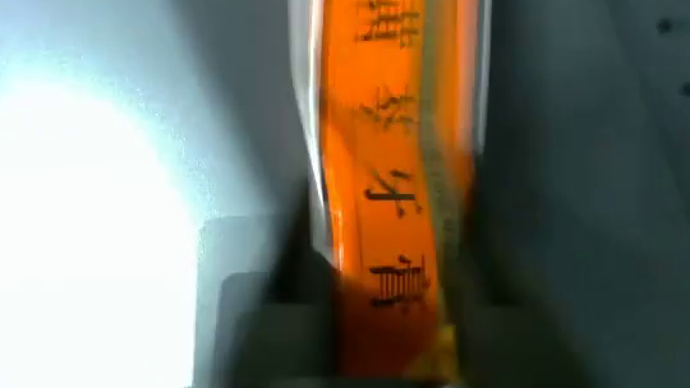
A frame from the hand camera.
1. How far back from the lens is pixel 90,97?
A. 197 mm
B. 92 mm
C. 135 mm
C
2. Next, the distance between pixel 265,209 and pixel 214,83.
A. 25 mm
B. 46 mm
B
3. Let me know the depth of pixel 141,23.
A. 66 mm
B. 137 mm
B
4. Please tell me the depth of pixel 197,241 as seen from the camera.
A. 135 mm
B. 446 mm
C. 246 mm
A
